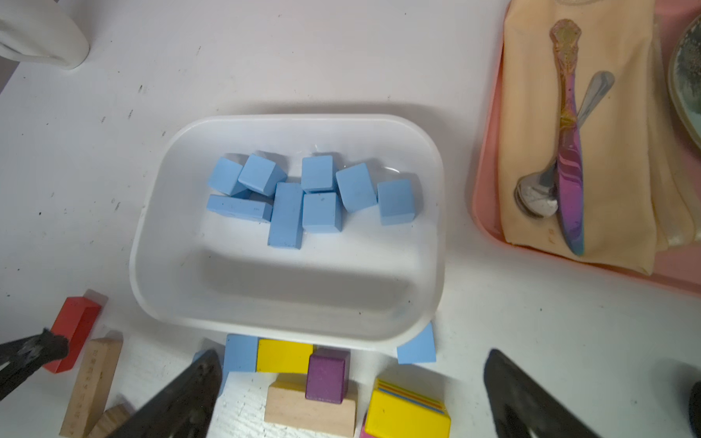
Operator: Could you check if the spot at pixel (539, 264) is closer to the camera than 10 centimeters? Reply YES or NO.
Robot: NO
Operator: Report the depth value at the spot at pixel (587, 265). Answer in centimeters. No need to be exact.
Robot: Maybe 21 centimeters.
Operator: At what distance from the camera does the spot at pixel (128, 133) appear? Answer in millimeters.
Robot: About 332 millimeters from the camera.
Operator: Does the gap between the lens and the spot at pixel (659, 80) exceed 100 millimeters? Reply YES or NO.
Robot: YES
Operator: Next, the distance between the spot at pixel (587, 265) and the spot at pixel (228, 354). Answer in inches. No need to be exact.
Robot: Around 12 inches.
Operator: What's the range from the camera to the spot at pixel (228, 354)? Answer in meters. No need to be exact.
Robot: The camera is 0.24 meters from the spot at pixel (228, 354).
